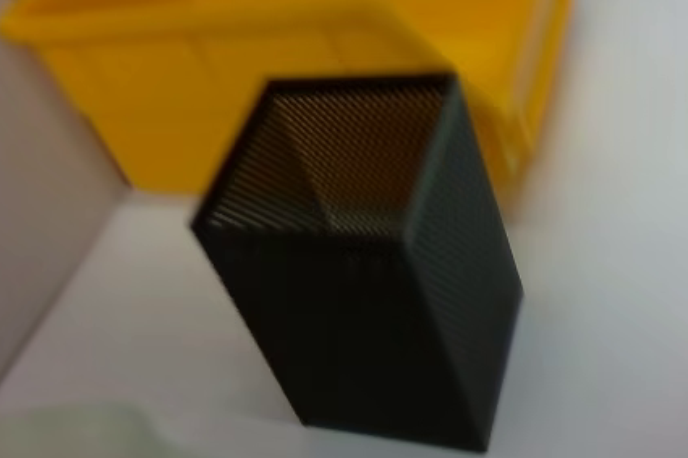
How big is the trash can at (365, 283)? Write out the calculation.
True size: about 13.2 cm
Endpoints: (302, 79), (413, 439)
Size in the image = sqrt((413 - 302)^2 + (439 - 79)^2) = 377 px
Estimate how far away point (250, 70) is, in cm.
40.5
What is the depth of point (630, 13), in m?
0.484
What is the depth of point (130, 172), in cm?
50.2
